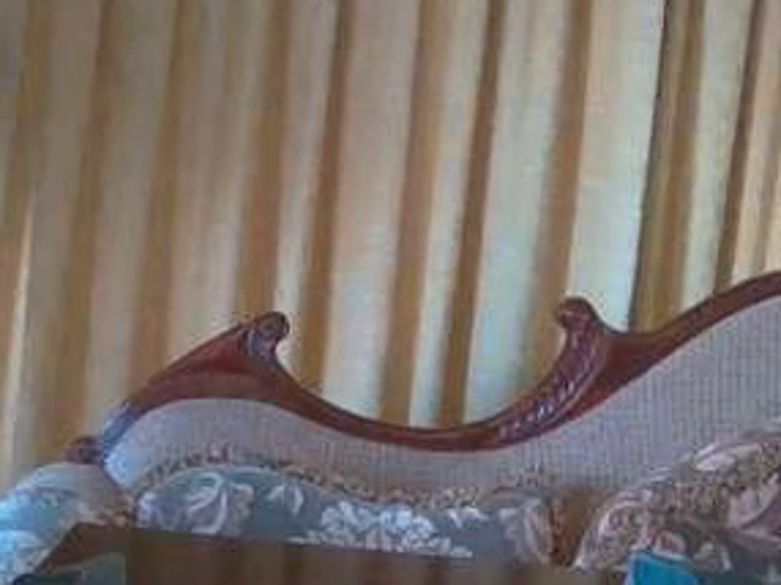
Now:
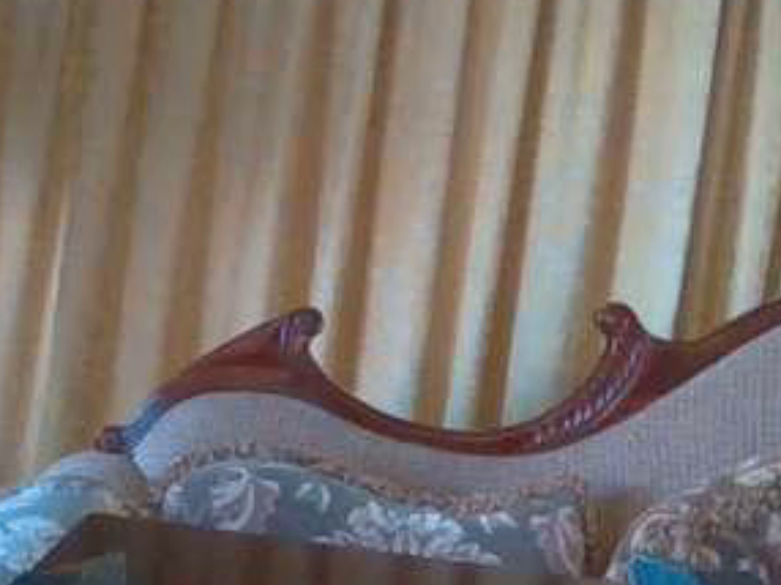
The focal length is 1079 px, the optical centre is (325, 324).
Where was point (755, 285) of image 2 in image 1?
[706, 276]
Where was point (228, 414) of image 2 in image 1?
[198, 420]
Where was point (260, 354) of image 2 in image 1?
[228, 359]
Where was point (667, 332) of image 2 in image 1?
[624, 324]
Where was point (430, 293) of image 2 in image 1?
[392, 294]
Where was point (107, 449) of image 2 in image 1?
[79, 460]
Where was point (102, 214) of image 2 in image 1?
[64, 226]
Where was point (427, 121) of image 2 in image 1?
[383, 125]
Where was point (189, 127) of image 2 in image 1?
[148, 137]
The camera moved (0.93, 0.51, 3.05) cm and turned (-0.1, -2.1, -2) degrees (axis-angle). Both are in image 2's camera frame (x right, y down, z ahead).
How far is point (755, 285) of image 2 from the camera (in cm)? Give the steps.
In image 1: (706, 276)
Lens distortion: small
With the camera's turn undone = (706, 276) rotated by (0.1, 2.1, 2) degrees = (753, 288)
Shift in y = 288 − 285 = 3 px, too small to triangulate
Estimated depth ≈ 247.4 cm
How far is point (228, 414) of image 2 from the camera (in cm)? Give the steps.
In image 1: (198, 420)
Lens distortion: small
With the camera's turn undone = (198, 420) rotated by (0.1, 2.1, 2) degrees = (235, 414)
Shift in x = 235 − 228 = 7 px, too small to triangulate
Estimated depth ≈ 188.8 cm
